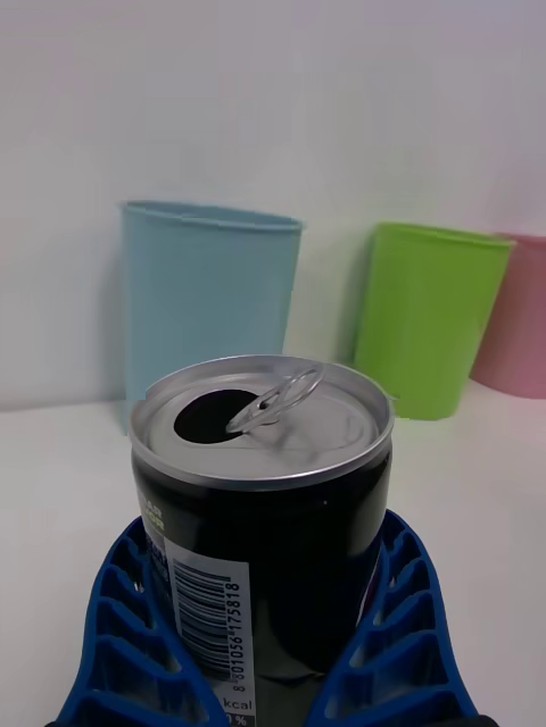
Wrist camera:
What's the depth to the point at (52,559)?

Approximately 30 centimeters.

What's the depth to the point at (444,460)?

Approximately 47 centimeters.

What's the depth to the point at (35,360)?

Approximately 46 centimeters.

What's the depth to the point at (320,299)?

Approximately 59 centimeters.

What's the depth to the point at (464,334)?

Approximately 52 centimeters.

What's the depth to the point at (47,370)?

Approximately 47 centimeters.

